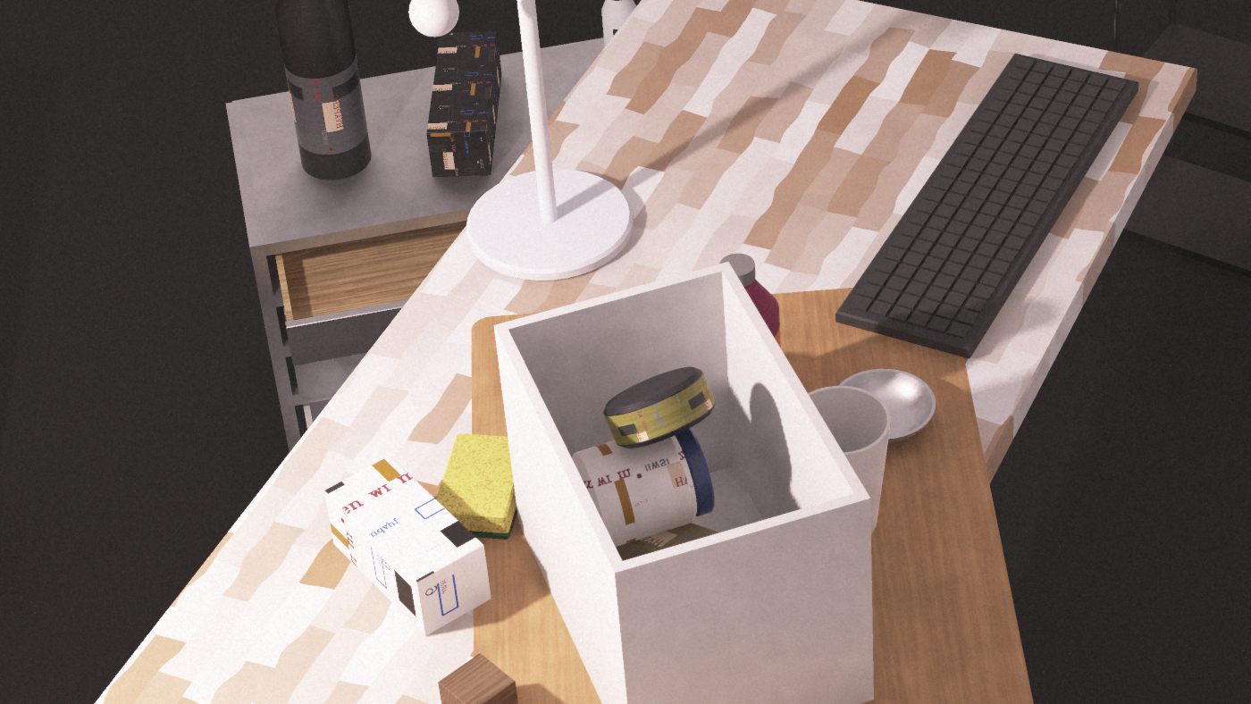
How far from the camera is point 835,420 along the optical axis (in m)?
2.440

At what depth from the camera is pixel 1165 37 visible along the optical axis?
408.0cm

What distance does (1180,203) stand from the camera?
417.2cm

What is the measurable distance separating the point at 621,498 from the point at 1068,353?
1761 millimetres

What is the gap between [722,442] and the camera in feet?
8.205

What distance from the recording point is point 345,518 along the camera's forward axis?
2.433 metres

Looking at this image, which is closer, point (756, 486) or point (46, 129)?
point (756, 486)

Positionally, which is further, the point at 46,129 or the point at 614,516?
the point at 46,129

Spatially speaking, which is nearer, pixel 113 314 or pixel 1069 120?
pixel 1069 120

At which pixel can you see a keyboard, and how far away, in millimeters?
(987, 205), 2746 millimeters

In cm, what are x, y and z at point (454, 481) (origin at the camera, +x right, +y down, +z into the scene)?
(-14.5, 11.0, 249.4)

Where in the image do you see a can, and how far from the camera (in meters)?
[659,407], 2.281 meters

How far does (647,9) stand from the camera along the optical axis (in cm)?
305.7

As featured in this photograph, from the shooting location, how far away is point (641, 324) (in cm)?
238.7

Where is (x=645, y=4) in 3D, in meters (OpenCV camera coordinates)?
(0.021, -0.363, 3.065)

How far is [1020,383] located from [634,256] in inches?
15.58

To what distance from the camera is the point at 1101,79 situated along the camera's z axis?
9.457 ft

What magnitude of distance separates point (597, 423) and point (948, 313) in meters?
0.380

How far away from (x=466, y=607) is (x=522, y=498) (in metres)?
0.103
